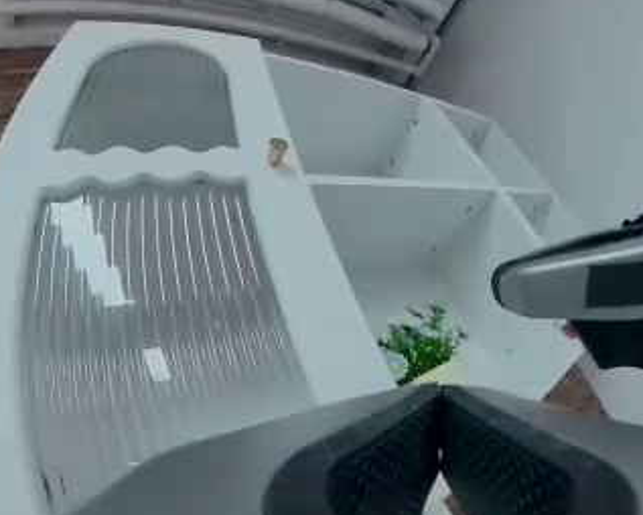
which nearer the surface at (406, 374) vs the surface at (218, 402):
the surface at (218, 402)
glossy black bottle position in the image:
no glossy black bottle visible
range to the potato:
no potato in view
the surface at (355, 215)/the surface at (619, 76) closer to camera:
the surface at (355, 215)
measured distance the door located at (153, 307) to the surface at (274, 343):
90 mm
